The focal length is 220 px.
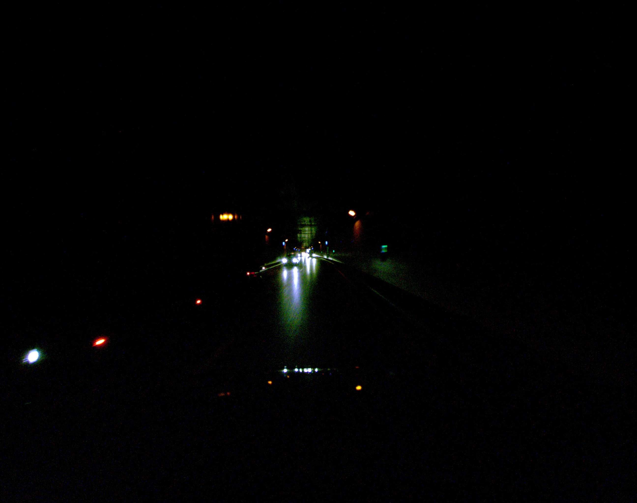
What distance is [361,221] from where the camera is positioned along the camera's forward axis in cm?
1466

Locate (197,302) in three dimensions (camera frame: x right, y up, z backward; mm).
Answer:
(-2201, -868, -4031)

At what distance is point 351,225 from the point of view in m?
18.9

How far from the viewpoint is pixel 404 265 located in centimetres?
730

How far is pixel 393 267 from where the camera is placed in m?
8.47

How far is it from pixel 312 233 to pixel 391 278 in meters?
27.5

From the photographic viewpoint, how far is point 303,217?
19241mm

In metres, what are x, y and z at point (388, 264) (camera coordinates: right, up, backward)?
(2.79, -0.43, -9.05)

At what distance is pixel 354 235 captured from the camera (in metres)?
17.6

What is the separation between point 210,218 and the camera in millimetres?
4477

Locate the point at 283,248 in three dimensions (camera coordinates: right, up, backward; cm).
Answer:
(-700, 98, -4277)

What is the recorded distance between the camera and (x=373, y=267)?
38.0 feet

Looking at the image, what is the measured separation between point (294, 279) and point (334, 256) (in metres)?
22.1

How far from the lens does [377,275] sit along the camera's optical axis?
422 inches
